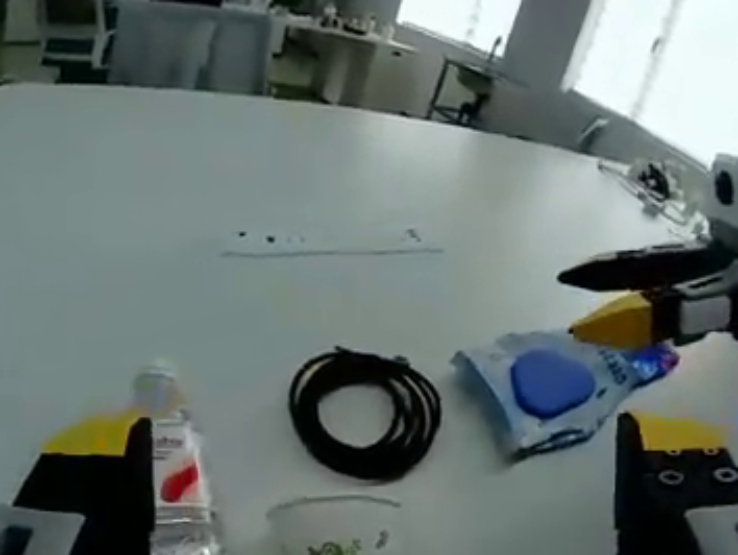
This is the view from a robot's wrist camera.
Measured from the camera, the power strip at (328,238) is 523 mm away.
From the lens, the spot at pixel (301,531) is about 190 mm away.
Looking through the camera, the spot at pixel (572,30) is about 2409 mm away.
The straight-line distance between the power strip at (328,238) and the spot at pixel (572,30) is 2862 mm.
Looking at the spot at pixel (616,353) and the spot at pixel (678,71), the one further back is the spot at pixel (678,71).
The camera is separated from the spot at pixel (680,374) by 477 mm.
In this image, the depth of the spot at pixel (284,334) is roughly 378 mm.
